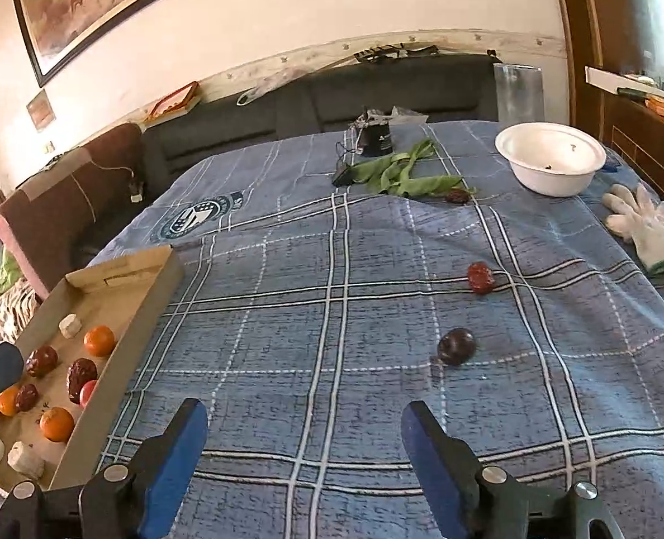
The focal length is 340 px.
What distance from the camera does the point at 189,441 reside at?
0.084 metres

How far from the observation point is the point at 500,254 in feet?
0.931

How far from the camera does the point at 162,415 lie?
212mm

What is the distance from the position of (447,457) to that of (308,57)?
1652 millimetres

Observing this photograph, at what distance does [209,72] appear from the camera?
4.826 ft

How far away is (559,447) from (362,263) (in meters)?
0.219

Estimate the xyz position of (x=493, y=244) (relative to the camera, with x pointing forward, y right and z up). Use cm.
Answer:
(29.0, 14.8, 2.6)

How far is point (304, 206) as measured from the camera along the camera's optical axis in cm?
40.7

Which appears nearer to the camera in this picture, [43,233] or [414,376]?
[414,376]

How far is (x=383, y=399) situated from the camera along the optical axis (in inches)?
7.73

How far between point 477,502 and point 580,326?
8.24 inches

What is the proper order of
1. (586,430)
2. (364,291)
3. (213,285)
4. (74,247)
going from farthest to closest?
(74,247)
(213,285)
(364,291)
(586,430)

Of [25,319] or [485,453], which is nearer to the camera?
[485,453]

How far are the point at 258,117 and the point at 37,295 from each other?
137.6 centimetres

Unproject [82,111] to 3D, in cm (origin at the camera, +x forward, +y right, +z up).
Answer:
(166.2, -160.0, 113.1)

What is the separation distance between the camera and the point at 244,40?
1.350m

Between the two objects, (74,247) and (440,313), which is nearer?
(440,313)

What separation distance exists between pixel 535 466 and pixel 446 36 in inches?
62.16

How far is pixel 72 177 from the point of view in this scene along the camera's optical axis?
1260 millimetres

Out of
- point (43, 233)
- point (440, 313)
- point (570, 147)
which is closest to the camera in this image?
point (440, 313)

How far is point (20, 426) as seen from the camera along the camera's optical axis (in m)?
0.207

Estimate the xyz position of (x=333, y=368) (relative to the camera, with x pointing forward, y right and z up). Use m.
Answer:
(0.223, 0.002, -0.066)

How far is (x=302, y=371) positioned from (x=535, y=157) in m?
0.412
